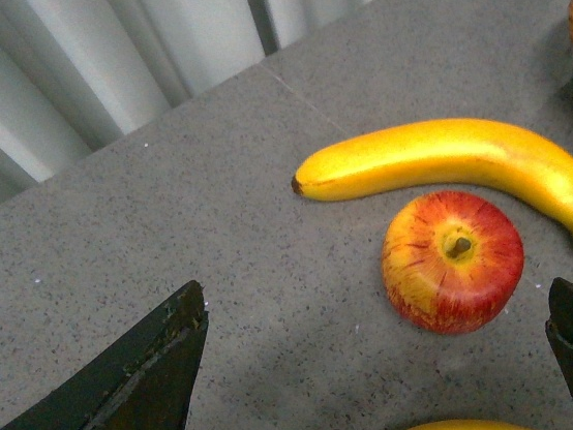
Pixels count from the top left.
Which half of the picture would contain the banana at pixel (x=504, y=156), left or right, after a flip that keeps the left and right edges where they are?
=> right
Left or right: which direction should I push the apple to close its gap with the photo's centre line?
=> left
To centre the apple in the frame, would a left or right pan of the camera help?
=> right
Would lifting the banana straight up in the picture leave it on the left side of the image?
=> no
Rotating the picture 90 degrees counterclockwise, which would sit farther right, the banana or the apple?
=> the apple
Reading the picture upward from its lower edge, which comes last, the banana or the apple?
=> the banana
